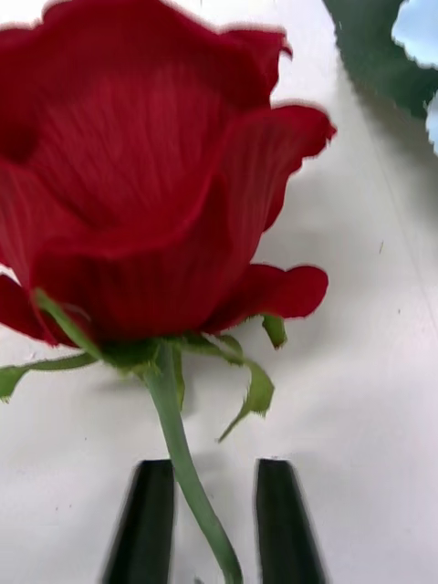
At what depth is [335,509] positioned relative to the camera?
123mm

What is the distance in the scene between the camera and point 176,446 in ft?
0.341

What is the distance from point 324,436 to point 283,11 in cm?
15.3

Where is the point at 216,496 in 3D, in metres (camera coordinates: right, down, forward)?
(0.000, 0.069, 0.120)

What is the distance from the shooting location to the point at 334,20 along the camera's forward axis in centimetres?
12.8

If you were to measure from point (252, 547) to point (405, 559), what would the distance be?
0.055m

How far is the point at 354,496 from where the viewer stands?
0.405ft

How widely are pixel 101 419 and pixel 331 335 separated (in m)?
0.083

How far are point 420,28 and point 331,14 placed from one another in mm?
45

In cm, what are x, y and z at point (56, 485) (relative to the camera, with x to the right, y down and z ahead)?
(-5.3, 6.4, 11.6)

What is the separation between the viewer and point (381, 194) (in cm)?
12.8

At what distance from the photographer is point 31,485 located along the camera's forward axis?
116mm

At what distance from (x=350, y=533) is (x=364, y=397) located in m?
0.047

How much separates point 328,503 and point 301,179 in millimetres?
113

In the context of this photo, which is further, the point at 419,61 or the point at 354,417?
the point at 354,417

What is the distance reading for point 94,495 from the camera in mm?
117

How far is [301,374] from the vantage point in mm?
124

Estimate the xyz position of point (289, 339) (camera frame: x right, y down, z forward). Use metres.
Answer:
(0.025, 0.016, 0.124)

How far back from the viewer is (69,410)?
0.385 feet

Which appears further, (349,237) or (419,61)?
(349,237)
